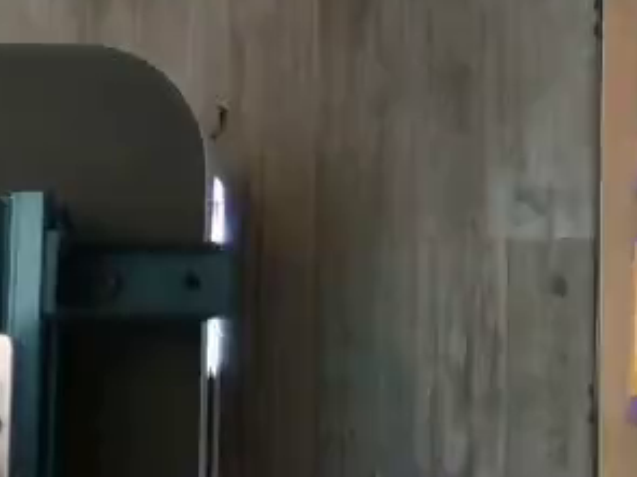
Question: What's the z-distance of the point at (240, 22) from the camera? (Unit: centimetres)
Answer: roughly 108.8 cm

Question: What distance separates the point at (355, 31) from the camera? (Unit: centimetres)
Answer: roughly 108.1 cm

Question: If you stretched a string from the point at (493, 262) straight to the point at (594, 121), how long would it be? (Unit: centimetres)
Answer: roughly 14.2 cm

